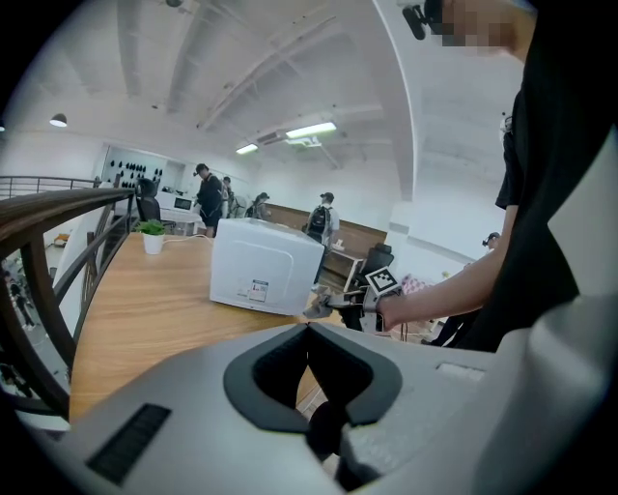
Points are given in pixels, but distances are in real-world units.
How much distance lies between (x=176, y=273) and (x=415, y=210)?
11.798 ft

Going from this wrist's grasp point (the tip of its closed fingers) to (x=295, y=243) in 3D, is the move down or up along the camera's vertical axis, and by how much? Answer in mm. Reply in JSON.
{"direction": "up", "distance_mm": 67}

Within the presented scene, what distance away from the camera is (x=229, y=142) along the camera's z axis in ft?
14.316

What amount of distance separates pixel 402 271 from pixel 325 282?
1639 mm

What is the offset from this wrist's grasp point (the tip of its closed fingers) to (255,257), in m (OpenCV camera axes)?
(-0.151, -0.027, 0.277)

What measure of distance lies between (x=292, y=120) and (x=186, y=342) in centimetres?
430.4

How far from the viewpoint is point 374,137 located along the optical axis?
2.486 metres

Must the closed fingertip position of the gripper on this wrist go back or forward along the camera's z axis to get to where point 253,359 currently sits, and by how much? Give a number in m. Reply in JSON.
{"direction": "back", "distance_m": 0.052}

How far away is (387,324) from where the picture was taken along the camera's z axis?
0.280 meters

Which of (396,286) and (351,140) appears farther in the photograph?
(351,140)

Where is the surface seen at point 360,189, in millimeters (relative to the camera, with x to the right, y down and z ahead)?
(1304, -1436, 3346)

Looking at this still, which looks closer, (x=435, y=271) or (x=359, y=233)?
(x=435, y=271)

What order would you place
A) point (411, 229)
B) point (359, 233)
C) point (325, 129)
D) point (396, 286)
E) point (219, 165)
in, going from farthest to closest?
point (219, 165), point (359, 233), point (411, 229), point (325, 129), point (396, 286)

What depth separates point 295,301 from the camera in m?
0.443

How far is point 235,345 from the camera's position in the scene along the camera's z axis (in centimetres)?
6.8

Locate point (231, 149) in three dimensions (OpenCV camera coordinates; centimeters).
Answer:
(-285.6, -369.9, 448.9)

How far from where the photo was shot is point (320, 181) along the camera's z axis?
3.956m

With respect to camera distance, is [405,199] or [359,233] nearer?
[405,199]

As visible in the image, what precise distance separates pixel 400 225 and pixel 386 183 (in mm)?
1099

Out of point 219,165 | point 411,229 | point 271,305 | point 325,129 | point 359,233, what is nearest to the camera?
point 271,305

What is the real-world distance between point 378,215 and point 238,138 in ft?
17.062

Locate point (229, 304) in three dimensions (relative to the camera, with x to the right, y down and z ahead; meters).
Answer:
(-0.239, 0.170, 0.399)

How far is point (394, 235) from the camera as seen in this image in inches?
111.17

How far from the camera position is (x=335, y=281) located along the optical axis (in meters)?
3.160

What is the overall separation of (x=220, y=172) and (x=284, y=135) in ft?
10.668

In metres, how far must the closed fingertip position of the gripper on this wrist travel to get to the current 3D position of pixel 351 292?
0.273

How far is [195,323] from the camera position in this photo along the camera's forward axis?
0.296 metres
